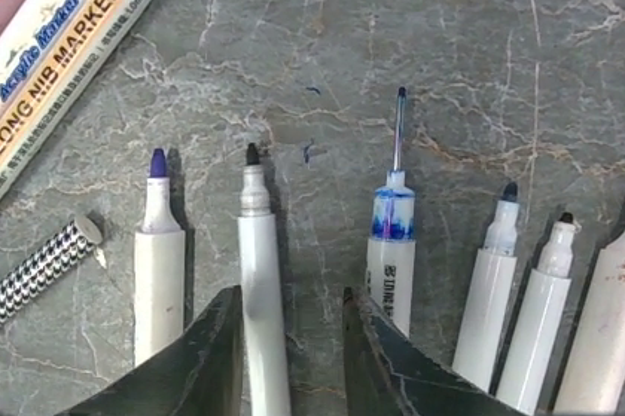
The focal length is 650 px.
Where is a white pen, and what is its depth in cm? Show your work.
Pixel: (161, 236)
Edges: (134, 257), (185, 257)
Span in pixels = 185 - 134 = 51 px
Real span ~ 1.2 cm
Distance = focal length * real span / span in pixels = 650 * 1.2 / 51 = 15.3 cm
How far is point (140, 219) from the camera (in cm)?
16.6
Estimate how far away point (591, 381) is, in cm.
15.0
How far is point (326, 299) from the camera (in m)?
0.162
